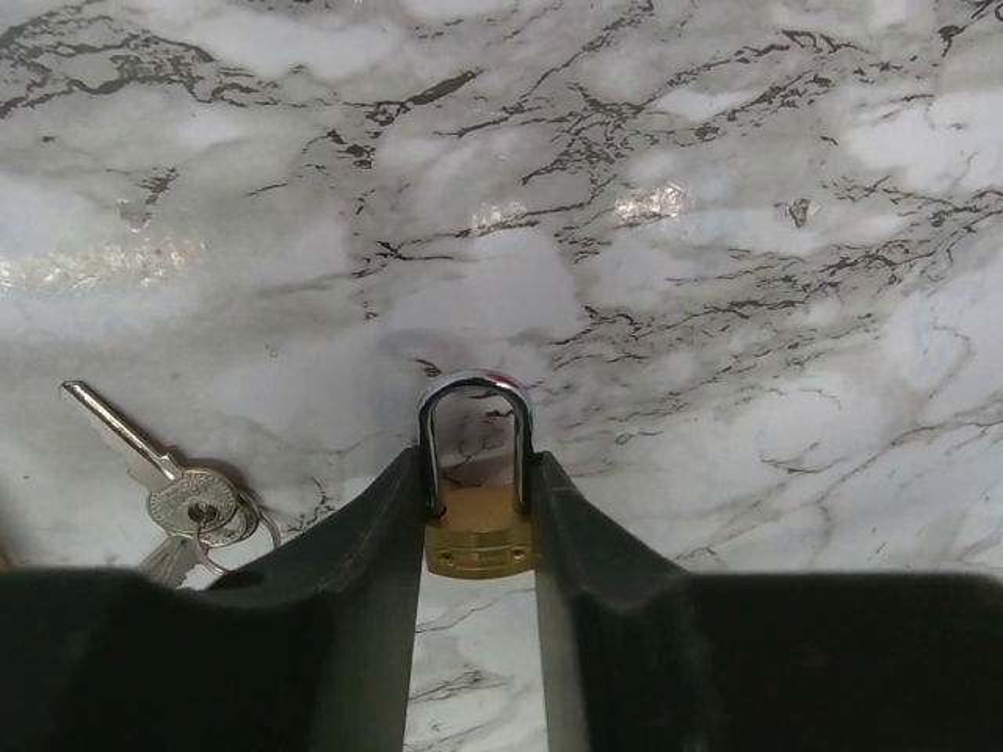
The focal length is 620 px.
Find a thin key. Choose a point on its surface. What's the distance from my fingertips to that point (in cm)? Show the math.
Where the fingertips would meet: at (479, 461), depth ≈ 14.9 cm
Thin key: at (154, 469), depth ≈ 13.3 cm
Ahead = object depth − fingertip depth = 13.3 − 14.9 = -1.6 cm
Right of the fingertips ≈ -7.1 cm
Down from the fingertips ≈ 0.0 cm
Straight-line distance = √(ahead² + right² + down²) = √((-1.6)² + (-7.1)² + 0.0²) = 7.3 cm
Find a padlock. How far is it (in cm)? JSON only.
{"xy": [478, 531], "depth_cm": 15.3}
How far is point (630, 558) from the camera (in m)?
0.081
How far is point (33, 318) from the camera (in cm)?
11.2
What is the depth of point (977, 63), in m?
0.130
